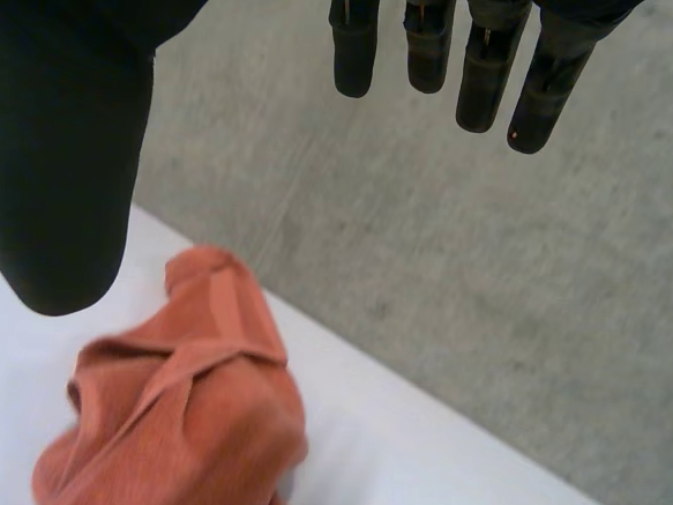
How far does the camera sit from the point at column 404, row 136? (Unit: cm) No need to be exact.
64 cm
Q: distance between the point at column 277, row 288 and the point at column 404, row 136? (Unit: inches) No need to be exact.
12 in
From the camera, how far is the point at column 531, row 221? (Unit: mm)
601 mm
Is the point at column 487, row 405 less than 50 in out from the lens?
Yes
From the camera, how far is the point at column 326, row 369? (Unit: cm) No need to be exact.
60 cm
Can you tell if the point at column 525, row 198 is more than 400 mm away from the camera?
Yes
